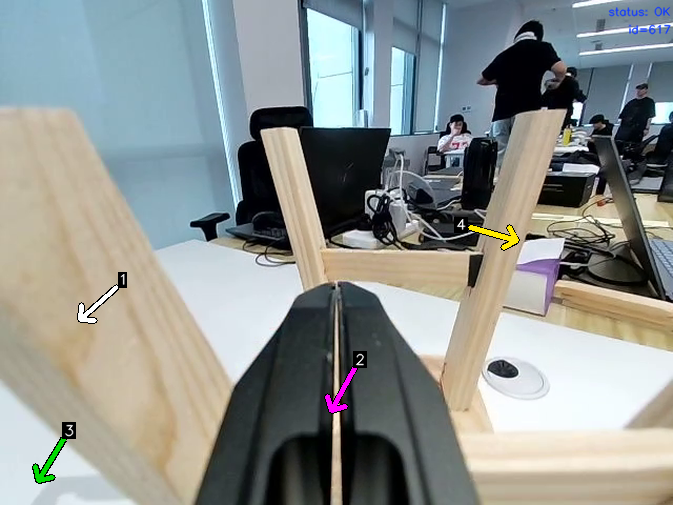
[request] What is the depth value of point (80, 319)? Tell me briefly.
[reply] Point (80, 319) sits about 9.0 centimeters away.
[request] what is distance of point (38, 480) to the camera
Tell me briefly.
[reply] Approximately 23.8 centimeters.
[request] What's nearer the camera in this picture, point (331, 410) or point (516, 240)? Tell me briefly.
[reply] Point (331, 410) is closer.
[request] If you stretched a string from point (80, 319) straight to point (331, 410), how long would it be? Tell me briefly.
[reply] Straight line: 7.8 centimeters.
